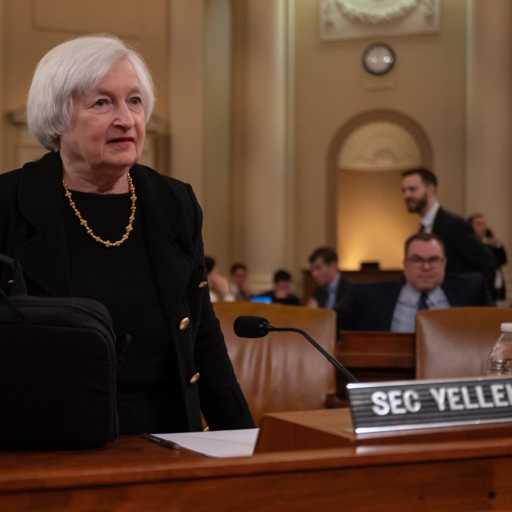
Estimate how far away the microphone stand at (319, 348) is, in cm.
155.5
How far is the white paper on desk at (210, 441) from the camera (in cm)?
138.5
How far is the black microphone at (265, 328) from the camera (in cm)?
170.1
